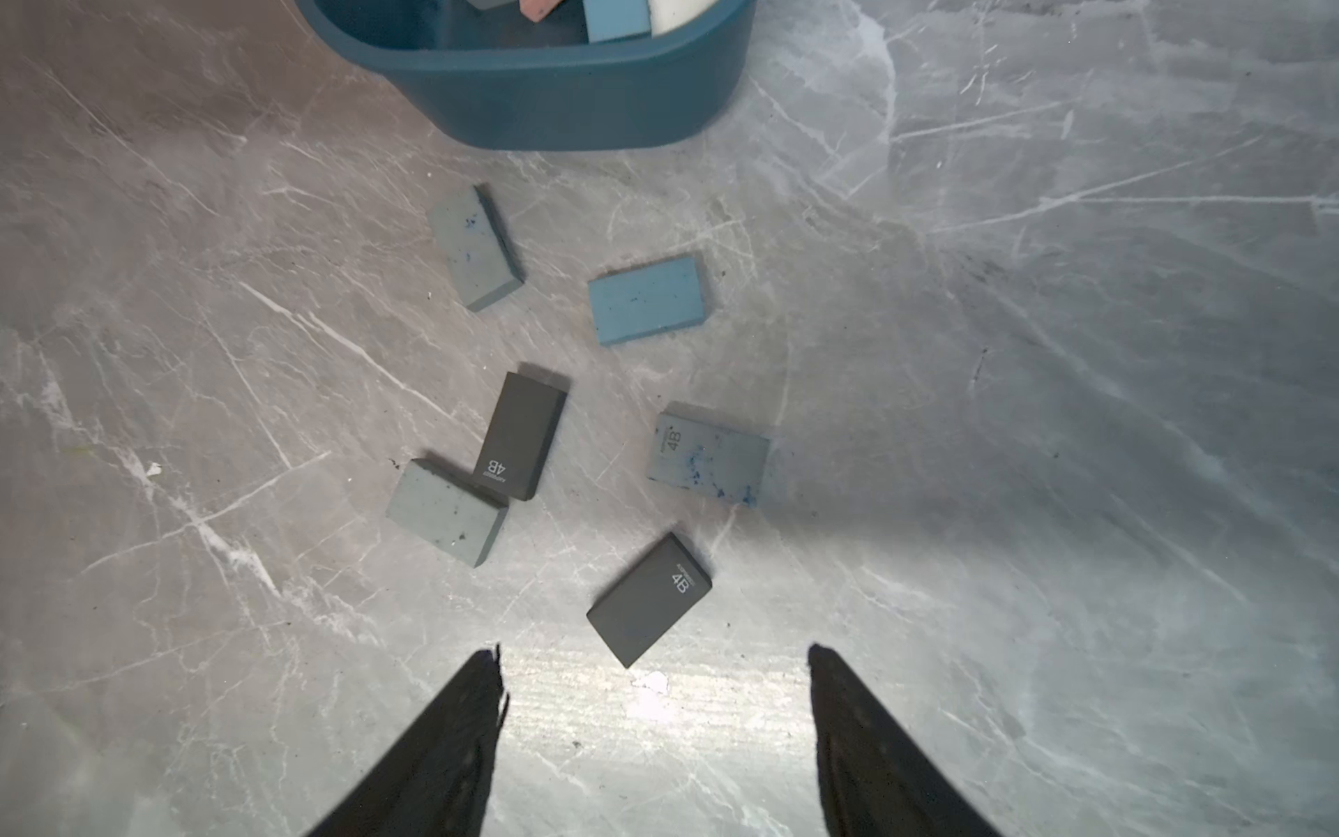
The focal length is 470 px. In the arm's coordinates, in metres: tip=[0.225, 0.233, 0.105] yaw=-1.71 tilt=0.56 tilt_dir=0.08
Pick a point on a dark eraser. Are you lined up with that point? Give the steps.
Dark eraser: pixel (667, 582)
Where the gripper would land: (688, 572)
Error right in the image ≈ -0.008 m
Error up in the image ≈ -0.004 m
Image right, in the arm's axes = (cos(yaw), sin(yaw)) = (cos(-1.71), sin(-1.71)) = (-0.139, -0.990)
Image up, in the arm's axes = (-sin(yaw), cos(yaw)) = (0.990, -0.139)
Move = error right * image right + error up * image up = -0.008 * (-0.139, -0.990) + (-0.004) * (0.990, -0.139) = (-0.003, 0.008) m
Goal = tip + move = (0.225, 0.233) + (-0.003, 0.008) = (0.222, 0.241) m
Distance to move = sqrt((-0.003)^2 + 0.008^2) = 0.009 m
Lined up (within 0.02 m)? 0.009 < 0.02, so yes
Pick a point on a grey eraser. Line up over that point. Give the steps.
Grey eraser: pixel (439, 507)
Where the gripper would land: (688, 572)
Error right in the image ≈ -0.101 m
Error up in the image ≈ 0.021 m
Image right, in the arm's axes = (cos(yaw), sin(yaw)) = (cos(-1.71), sin(-1.71)) = (-0.139, -0.990)
Image up, in the arm's axes = (-sin(yaw), cos(yaw)) = (0.990, -0.139)
Move = error right * image right + error up * image up = -0.101 * (-0.139, -0.990) + 0.021 * (0.990, -0.139) = (0.035, 0.097) m
Goal = tip + move = (0.225, 0.233) + (0.035, 0.097) = (0.260, 0.330) m
Distance to move = sqrt(0.035^2 + 0.097^2) = 0.103 m
Lined up to begin with (within 0.02 m)? 0.103 >= 0.02, so no
